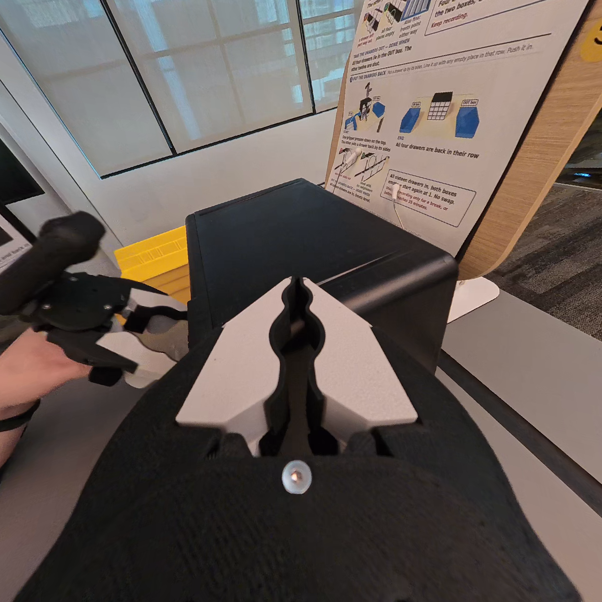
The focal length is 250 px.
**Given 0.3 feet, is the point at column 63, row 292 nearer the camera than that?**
No

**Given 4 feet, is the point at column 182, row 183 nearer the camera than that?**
No

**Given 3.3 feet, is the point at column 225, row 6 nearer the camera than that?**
No

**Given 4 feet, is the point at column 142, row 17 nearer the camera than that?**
No

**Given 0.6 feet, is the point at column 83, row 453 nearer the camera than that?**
No

